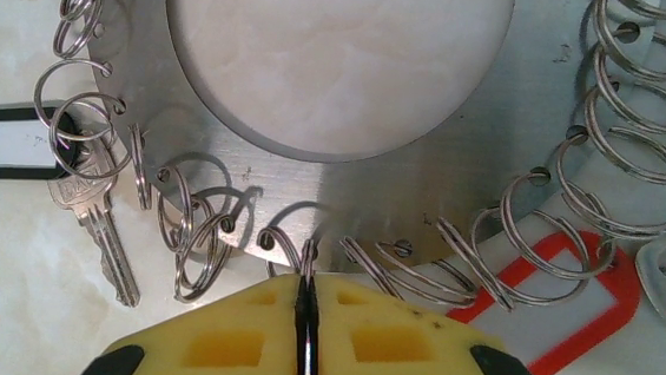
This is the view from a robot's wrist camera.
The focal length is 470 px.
Tell me the along-axis distance from the gripper's tips to the key located at [100, 224]. Give it in cm. Format: JSON
Answer: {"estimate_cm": 4.0}
Before grasping the key located at [100, 224], does the gripper need to go left? Format: JSON
Answer: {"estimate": true}
